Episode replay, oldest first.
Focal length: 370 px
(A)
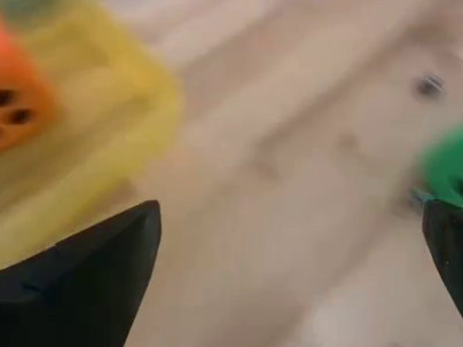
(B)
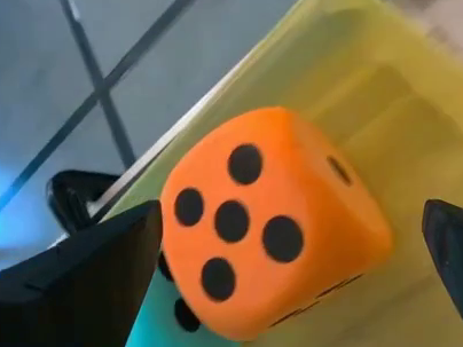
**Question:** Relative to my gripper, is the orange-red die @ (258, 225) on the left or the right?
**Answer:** Left.

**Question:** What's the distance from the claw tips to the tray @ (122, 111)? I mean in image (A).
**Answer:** 24.0 centimetres.

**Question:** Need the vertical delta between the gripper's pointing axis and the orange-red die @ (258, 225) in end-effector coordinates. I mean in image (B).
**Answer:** Down 1.8 centimetres.

